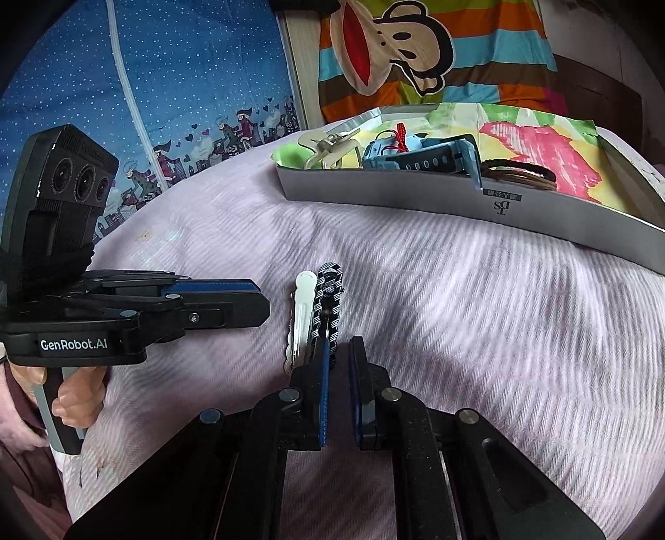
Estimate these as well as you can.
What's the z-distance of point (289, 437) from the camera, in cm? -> 6.5 centimetres.
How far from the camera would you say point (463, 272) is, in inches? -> 4.5 inches.
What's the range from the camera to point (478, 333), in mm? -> 93 millimetres.
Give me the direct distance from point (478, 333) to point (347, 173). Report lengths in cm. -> 13.1 centimetres.
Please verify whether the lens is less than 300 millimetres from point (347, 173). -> Yes.
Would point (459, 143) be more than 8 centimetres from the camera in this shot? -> Yes.
